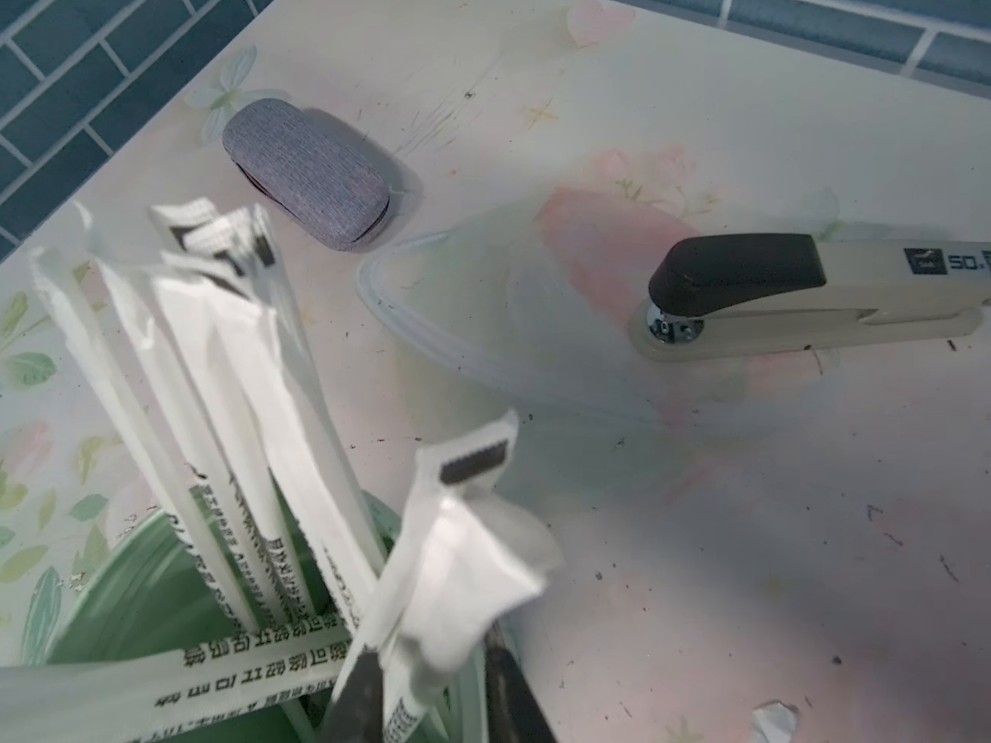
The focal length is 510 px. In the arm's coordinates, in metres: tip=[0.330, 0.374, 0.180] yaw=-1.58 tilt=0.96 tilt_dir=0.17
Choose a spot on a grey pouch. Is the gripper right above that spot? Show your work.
Grey pouch: at (307, 177)
Going straight down, the gripper lands at: (508, 666)
Offset right in the image ≈ -0.116 m
Offset up in the image ≈ 0.277 m
Image right, in the arm's axes = (cos(yaw), sin(yaw)) = (cos(-1.58), sin(-1.58)) = (-0.009, -1.000)
Image up, in the arm's axes = (-sin(yaw), cos(yaw)) = (1.000, -0.009)
Move = offset right × image right + offset up × image up = -0.116 × (-0.009, -1.000) + 0.277 × (1.000, -0.009) = (0.278, 0.114) m
Goal = tip + move = (0.330, 0.374) + (0.278, 0.114) = (0.608, 0.488) m
Length of the move = √(0.278² + 0.114²) = 0.300 m
Lined up (within 0.02 m)? 0.300 ≥ 0.02, so no
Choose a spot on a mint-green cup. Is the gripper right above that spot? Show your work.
Mint-green cup: at (159, 617)
Going straight down, the gripper lands at: (508, 666)
Offset right in the image ≈ -0.086 m
Offset up in the image ≈ 0.011 m
Image right, in the arm's axes = (cos(yaw), sin(yaw)) = (cos(-1.58), sin(-1.58)) = (-0.009, -1.000)
Image up, in the arm's axes = (-sin(yaw), cos(yaw)) = (1.000, -0.009)
Move = offset right × image right + offset up × image up = -0.086 × (-0.009, -1.000) + 0.011 × (1.000, -0.009) = (0.012, 0.086) m
Goal = tip + move = (0.330, 0.374) + (0.012, 0.086) = (0.342, 0.460) m
Length of the move = √(0.012² + 0.086²) = 0.087 m
Lined up (within 0.02 m)? 0.087 ≥ 0.02, so no
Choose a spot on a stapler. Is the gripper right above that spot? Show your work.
Stapler: at (819, 293)
Going straight down, the gripper lands at: (508, 666)
Offset right in the image ≈ 0.151 m
Offset up in the image ≈ 0.139 m
Image right, in the arm's axes = (cos(yaw), sin(yaw)) = (cos(-1.58), sin(-1.58)) = (-0.009, -1.000)
Image up, in the arm's axes = (-sin(yaw), cos(yaw)) = (1.000, -0.009)
Move = offset right × image right + offset up × image up = 0.151 × (-0.009, -1.000) + 0.139 × (1.000, -0.009) = (0.138, -0.152) m
Goal = tip + move = (0.330, 0.374) + (0.138, -0.152) = (0.468, 0.222) m
Length of the move = √(0.138² + (-0.152)²) = 0.205 m
Lined up (within 0.02 m)? 0.205 ≥ 0.02, so no
